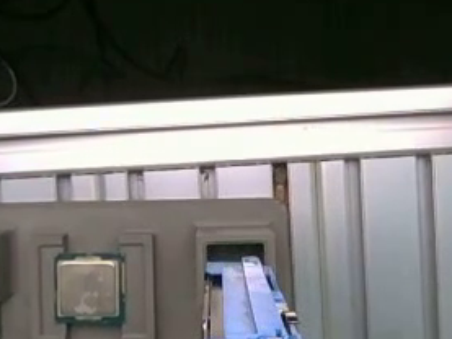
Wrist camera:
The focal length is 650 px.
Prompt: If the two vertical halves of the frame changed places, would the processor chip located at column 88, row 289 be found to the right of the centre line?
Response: yes

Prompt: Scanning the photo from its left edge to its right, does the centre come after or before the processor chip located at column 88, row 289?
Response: after

